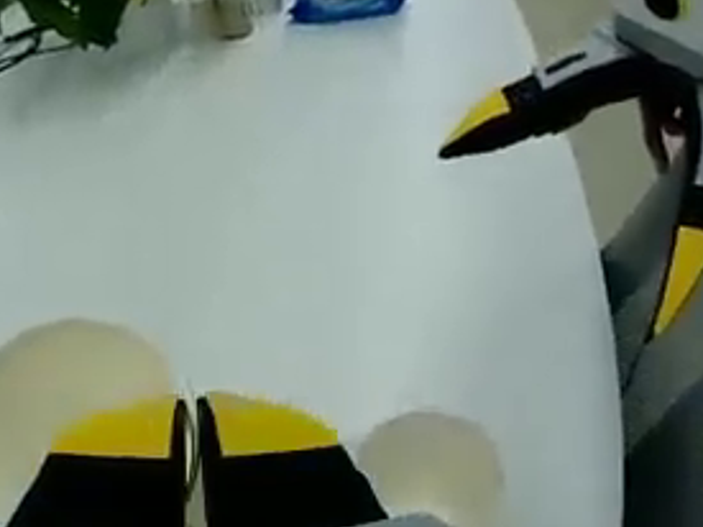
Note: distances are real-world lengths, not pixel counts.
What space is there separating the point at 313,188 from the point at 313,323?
5.86 inches

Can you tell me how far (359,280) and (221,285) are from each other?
0.11 m

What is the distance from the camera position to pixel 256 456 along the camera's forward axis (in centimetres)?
8.7

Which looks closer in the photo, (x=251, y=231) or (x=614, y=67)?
(x=614, y=67)

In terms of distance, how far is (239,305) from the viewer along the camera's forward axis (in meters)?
0.40

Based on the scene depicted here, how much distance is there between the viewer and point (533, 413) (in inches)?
12.87

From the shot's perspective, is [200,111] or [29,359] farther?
[200,111]

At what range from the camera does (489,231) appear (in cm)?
43.5

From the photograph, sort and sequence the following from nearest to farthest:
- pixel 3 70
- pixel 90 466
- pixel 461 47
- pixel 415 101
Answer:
pixel 90 466 < pixel 415 101 < pixel 461 47 < pixel 3 70

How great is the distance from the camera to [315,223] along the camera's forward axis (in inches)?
17.95

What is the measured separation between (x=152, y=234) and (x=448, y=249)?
258mm

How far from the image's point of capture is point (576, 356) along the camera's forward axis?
1.147 feet

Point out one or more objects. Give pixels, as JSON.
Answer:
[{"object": "white paper cup", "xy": [42, 415]}]

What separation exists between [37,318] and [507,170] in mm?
431

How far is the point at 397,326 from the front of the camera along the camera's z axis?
38.2 cm

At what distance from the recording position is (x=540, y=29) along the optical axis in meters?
2.30

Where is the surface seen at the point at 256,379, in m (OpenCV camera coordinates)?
(-0.060, 0.080, 0.359)

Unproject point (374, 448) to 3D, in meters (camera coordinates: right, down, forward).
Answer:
(0.014, 0.079, 0.222)
